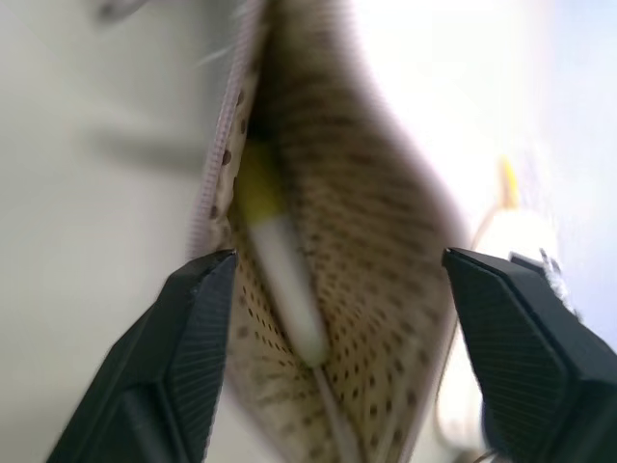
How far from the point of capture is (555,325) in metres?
0.063

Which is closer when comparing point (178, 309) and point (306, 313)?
point (178, 309)

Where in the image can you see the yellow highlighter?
(273, 237)

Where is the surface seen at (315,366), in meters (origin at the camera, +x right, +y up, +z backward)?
(0.007, -0.076, -0.215)

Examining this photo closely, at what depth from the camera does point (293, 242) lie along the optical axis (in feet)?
0.694

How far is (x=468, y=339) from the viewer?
0.089m

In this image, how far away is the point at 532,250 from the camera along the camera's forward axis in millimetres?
390

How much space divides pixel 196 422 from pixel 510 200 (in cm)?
43.6

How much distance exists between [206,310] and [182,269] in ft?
0.044

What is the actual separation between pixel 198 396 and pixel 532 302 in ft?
0.204

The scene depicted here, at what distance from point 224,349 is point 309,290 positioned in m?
0.133

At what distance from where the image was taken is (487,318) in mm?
79

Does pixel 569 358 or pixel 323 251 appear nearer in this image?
pixel 569 358

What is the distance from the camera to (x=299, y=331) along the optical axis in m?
0.213

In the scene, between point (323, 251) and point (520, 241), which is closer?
point (323, 251)

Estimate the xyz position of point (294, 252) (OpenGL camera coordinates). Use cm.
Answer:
(-0.5, -1.2, -21.2)

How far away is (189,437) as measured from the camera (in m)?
0.064

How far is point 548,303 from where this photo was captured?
2.68 inches
